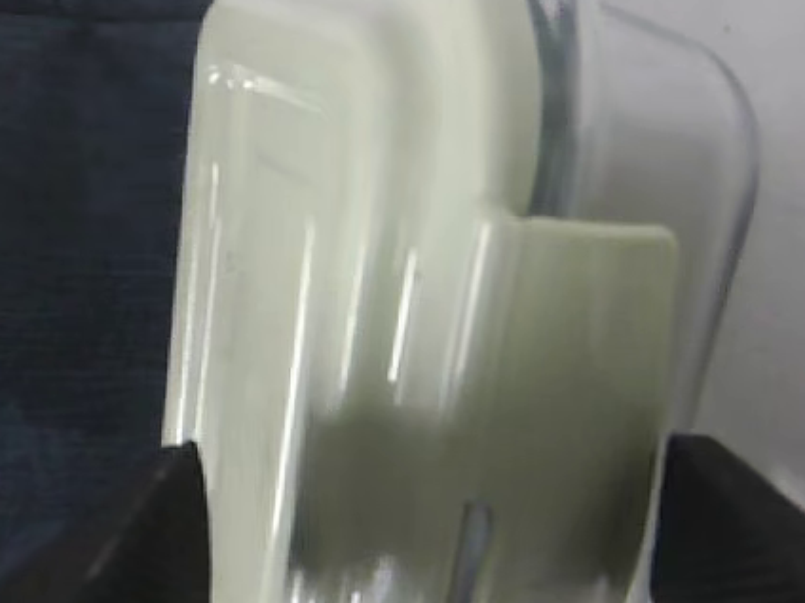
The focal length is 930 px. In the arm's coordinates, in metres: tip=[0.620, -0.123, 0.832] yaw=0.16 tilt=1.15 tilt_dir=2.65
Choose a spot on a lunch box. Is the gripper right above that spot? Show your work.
Lunch box: at (378, 357)
Spot straight below the gripper: (430, 498)
Gap right in the picture ~ 0.006 m (measured in the arm's xy plane; from this camera angle, the point appears left of the landing spot)
Gap up in the picture ~ 0.017 m
Picture right, in the arm's axes = (cos(yaw), sin(yaw)) = (cos(0.16), sin(0.16)) = (0.987, 0.159)
Picture up, in the arm's axes = (-sin(yaw), cos(yaw)) = (-0.159, 0.987)
Move = gap right * picture right + gap up * picture up = 0.006 * (0.987, 0.159) + 0.017 * (-0.159, 0.987) = (0.003, 0.018) m
Target = tip + move = (0.620, -0.123) + (0.003, 0.018) = (0.623, -0.105) m
Distance to move = sqrt(0.003**2 + 0.018**2) = 0.018 m
Lined up (within 0.02 m)? 0.018 < 0.02, so yes
